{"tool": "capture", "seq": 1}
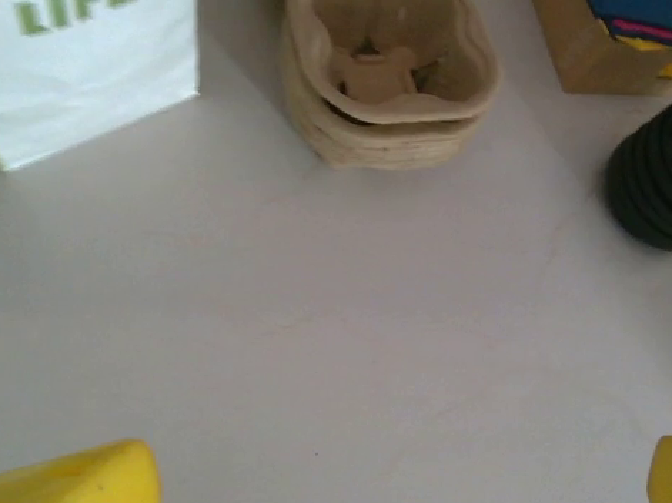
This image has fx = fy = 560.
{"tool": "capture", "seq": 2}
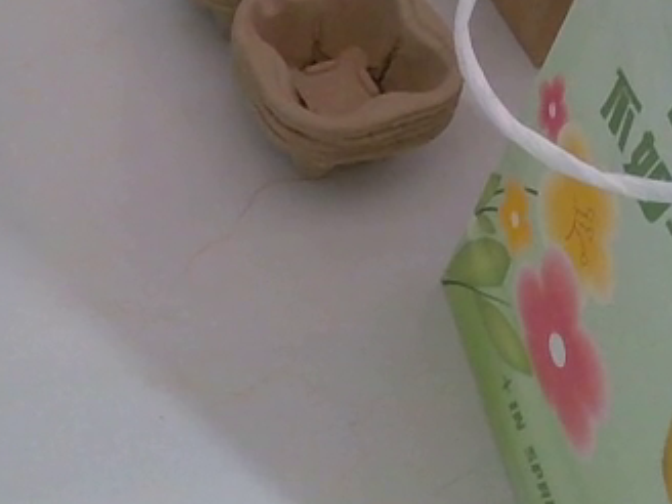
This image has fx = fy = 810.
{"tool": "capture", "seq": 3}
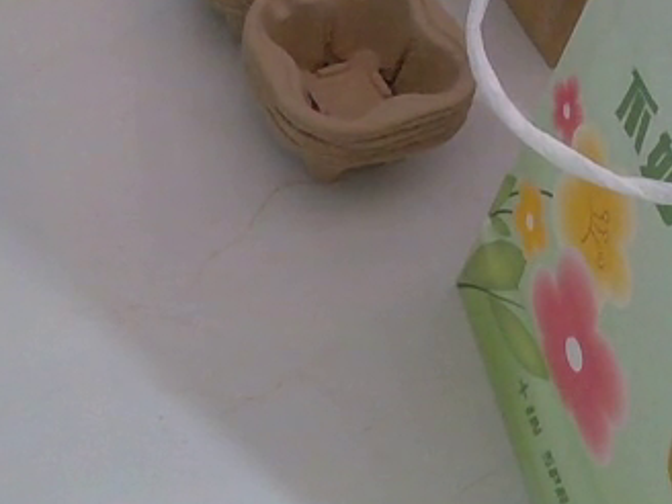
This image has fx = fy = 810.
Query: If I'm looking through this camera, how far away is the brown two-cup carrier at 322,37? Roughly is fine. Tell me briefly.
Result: The brown two-cup carrier at 322,37 sits about 0.43 m away.
